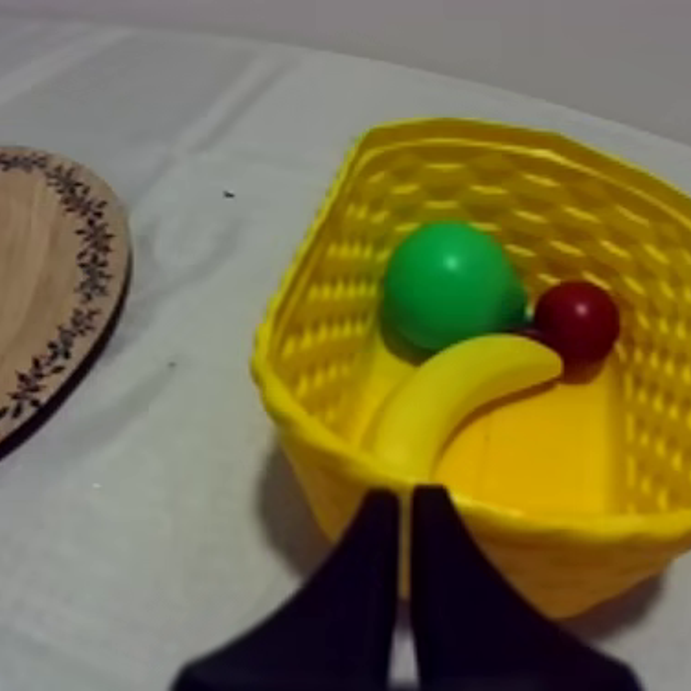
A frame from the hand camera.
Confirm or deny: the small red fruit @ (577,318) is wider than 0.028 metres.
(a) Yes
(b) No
a
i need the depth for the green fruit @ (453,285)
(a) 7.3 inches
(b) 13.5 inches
b
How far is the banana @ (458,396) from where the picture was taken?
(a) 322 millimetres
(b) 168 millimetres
a
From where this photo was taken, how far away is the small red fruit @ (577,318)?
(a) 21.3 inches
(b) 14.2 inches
b
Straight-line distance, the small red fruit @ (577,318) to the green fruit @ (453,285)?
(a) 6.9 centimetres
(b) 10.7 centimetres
a
